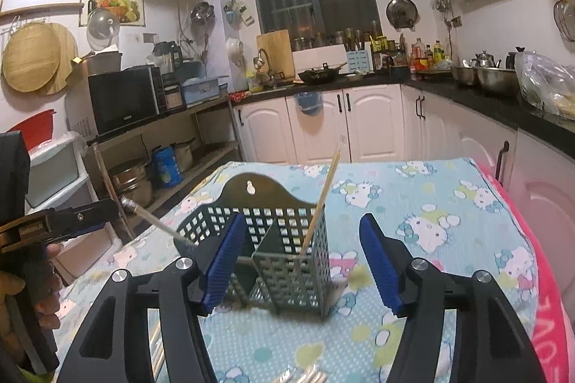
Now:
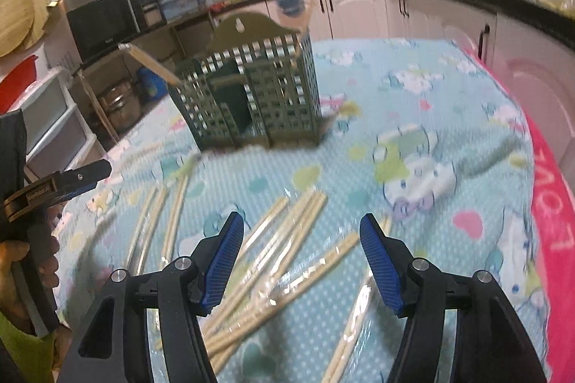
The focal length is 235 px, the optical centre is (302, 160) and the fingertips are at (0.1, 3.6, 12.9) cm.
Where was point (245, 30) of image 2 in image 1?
[256, 193]
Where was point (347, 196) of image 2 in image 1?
[345, 377]
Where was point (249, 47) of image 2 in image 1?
[260, 212]
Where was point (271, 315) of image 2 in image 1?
out of view
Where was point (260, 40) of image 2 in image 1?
[272, 209]
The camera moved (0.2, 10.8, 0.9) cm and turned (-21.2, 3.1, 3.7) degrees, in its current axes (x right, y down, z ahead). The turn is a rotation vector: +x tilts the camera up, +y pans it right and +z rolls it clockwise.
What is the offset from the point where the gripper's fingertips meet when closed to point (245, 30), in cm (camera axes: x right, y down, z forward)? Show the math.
In image 1: (256, 193)
Lens distortion: too large to triangulate
Depth by eye ≈ 25.9 cm
Right of the camera ≈ -7.2 cm
Down from the camera ≈ -16.5 cm
Offset = (right, down, depth) - fingertips = (-7.2, -16.5, 25.9) - (0.1, 3.6, 12.9) = (-7.3, -20.1, 13.0) cm
Between the fingers? no
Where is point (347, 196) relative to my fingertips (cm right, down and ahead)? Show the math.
In image 1: (345, 377)
Lens distortion: too large to triangulate
Depth by eye ≈ 21.0 cm
Right of the camera = (x - centre x) * depth / focal length = (347 - 302) * 21.0 / 235 = 4.0 cm
Down from the camera = (y - centre y) * depth / focal length = (196 - 160) * 21.0 / 235 = 3.2 cm
Offset = (right, down, depth) - fingertips = (4.0, 3.2, 21.0) - (0.1, 3.6, 12.9) = (3.9, -0.4, 8.1) cm
Between the fingers? no
